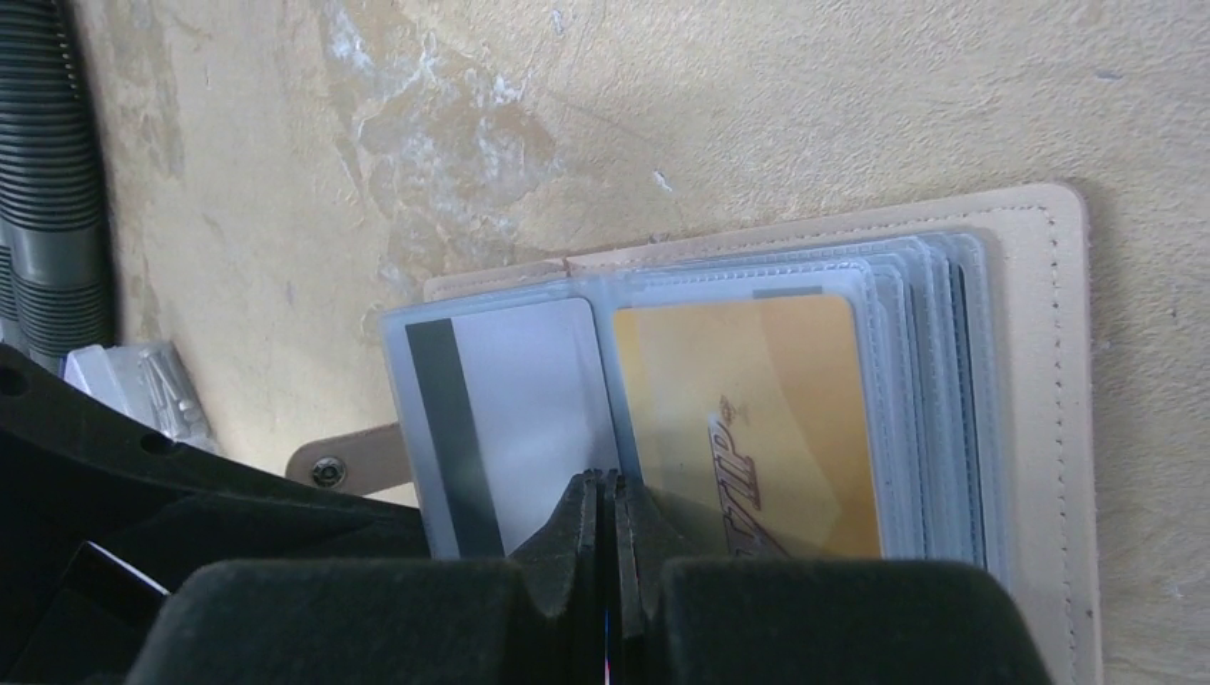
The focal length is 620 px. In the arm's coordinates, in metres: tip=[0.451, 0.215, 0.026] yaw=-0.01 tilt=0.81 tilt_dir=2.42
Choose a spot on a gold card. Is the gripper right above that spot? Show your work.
Gold card: at (741, 370)
Where the gripper would land: (614, 457)
Offset right in the picture ≈ 0.037 m
Offset up in the picture ≈ 0.033 m
Picture right, in the arm's axes = (cos(yaw), sin(yaw)) = (cos(-0.01), sin(-0.01)) = (1.000, -0.010)
Picture up, in the arm's axes = (-sin(yaw), cos(yaw)) = (0.010, 1.000)
Move = offset right × picture right + offset up × picture up = 0.037 × (1.000, -0.010) + 0.033 × (0.010, 1.000) = (0.037, 0.033) m
New position = tip + move = (0.451, 0.215) + (0.037, 0.033) = (0.488, 0.248) m
Length of the move = √(0.037² + 0.033²) = 0.050 m
Lined up (within 0.02 m)? 0.050 ≥ 0.02, so no
